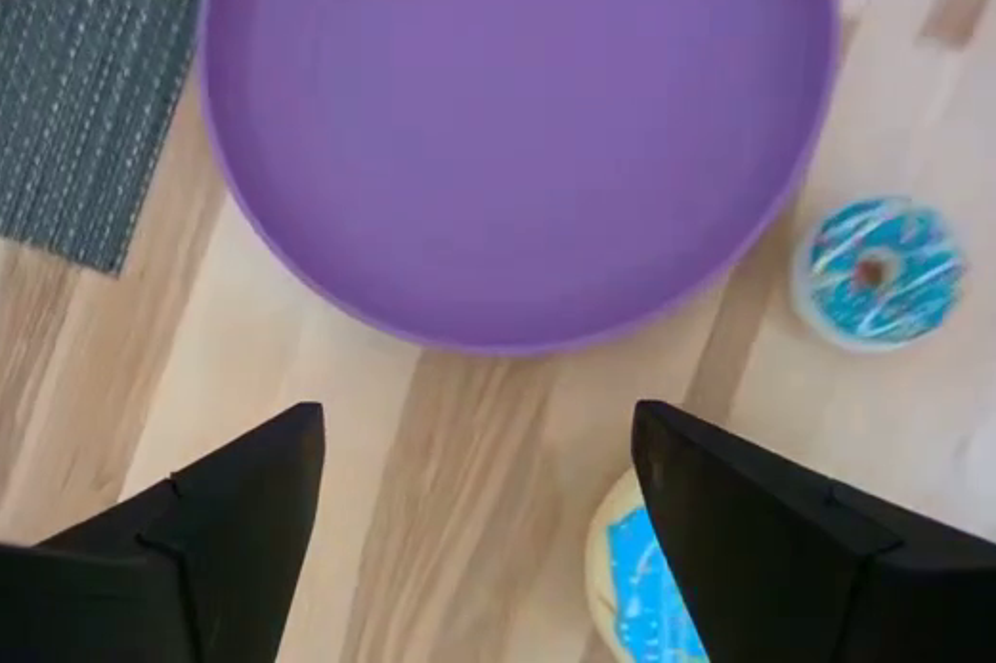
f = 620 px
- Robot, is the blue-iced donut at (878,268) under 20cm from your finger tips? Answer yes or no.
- yes
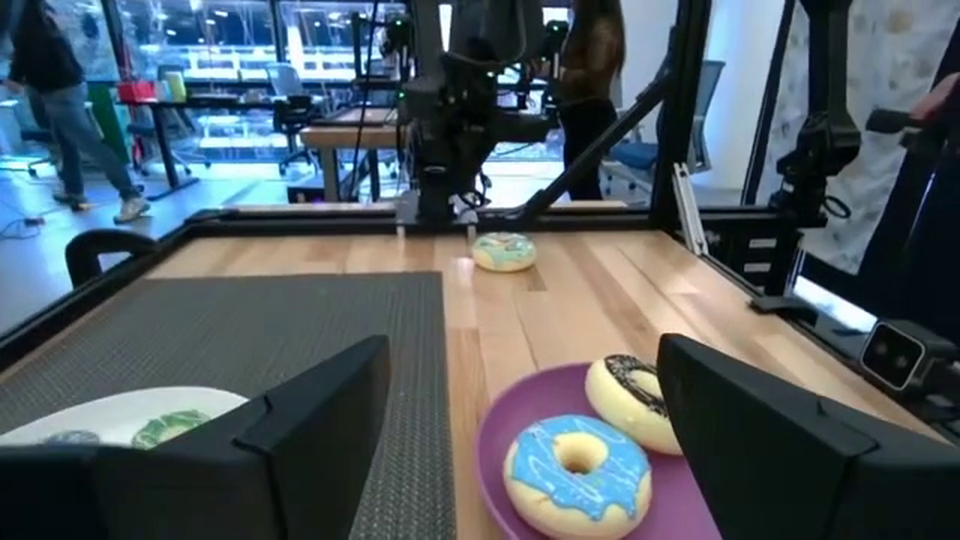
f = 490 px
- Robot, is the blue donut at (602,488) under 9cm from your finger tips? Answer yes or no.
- no
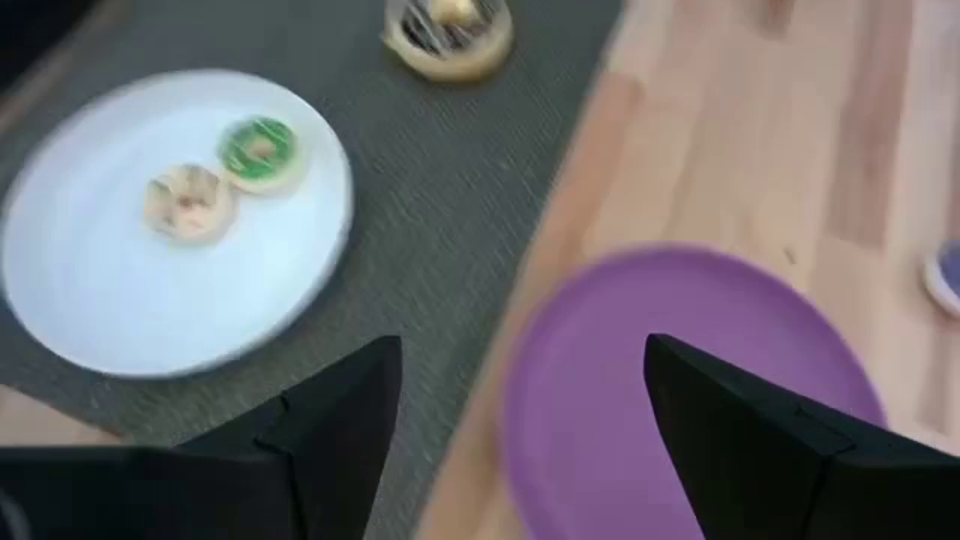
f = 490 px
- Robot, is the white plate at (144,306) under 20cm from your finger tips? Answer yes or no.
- no
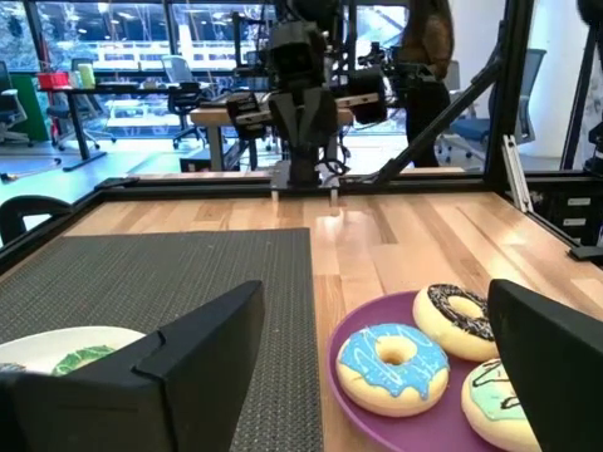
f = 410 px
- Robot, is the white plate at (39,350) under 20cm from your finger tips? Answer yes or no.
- no
